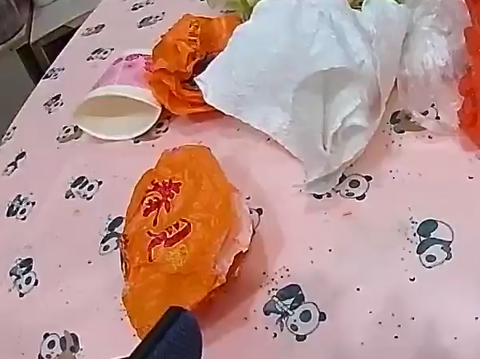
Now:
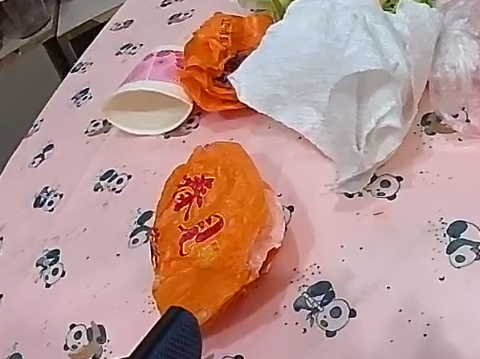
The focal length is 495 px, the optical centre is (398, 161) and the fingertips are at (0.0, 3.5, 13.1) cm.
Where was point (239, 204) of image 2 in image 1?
[206, 208]
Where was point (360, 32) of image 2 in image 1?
[325, 30]
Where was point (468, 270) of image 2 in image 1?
[439, 270]
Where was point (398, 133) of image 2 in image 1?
[365, 132]
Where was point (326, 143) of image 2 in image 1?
[293, 143]
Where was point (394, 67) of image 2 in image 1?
[359, 65]
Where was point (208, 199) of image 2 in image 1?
[176, 204]
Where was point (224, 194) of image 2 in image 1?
[191, 198]
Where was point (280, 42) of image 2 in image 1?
[247, 43]
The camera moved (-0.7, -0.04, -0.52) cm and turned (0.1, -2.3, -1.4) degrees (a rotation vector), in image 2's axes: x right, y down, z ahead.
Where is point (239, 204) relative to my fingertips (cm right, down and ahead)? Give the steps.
In image 1: (206, 208)
Lens distortion: too large to triangulate
Depth ≈ 27.9 cm
Right of the camera ≈ -9.3 cm
Down from the camera ≈ 2.6 cm
From the fingertips = (right, down, depth) − fingertips = (-9.3, 2.6, 27.9) − (0.0, 3.5, 13.1) = (-9.3, -0.9, 14.8) cm
If I closed now, would that point be between the fingertips? no
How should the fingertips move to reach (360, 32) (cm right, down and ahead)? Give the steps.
In image 1: (325, 30)
Lens distortion: small
With the camera's turn undone = (325, 30) rotated by (-0.1, 2.3, 1.4) degrees = (348, 30)
Parallax in x = 348 − 360 = -12 px
Pixels from centre = 348 − 398 = -50 px
Depth = (focal length × move right − pixels from centre × move ahead) / parallax = (495 × (-0.7) − (-50) × (-0.52)) / (-12) = (-346.5 − 26) / (-12) = -372.5 / (-12) = 31.0 cm
Right of the camera ≈ -2.5 cm
Down from the camera ≈ -8.3 cm
From the fingertips = (right, down, depth) − fingertips = (-2.5, -8.3, 31.0) − (0.0, 3.5, 13.1) = (-2.5, -11.8, 17.9) cm
If I closed now, would that point be between the fingertips? no
